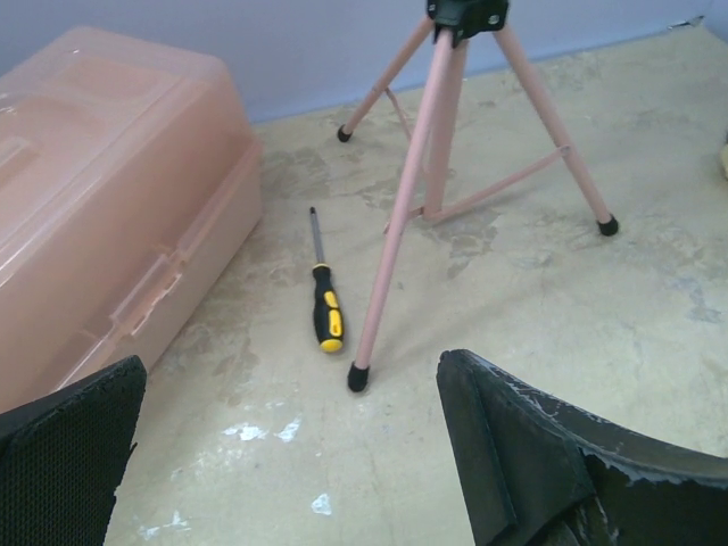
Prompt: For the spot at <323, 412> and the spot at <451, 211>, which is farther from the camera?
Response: The spot at <451, 211>.

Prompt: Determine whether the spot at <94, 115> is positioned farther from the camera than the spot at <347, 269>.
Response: No.

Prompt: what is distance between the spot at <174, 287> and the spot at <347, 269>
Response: 19.8 cm.

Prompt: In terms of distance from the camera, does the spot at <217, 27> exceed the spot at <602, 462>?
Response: Yes.

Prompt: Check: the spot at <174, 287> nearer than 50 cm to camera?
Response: Yes.

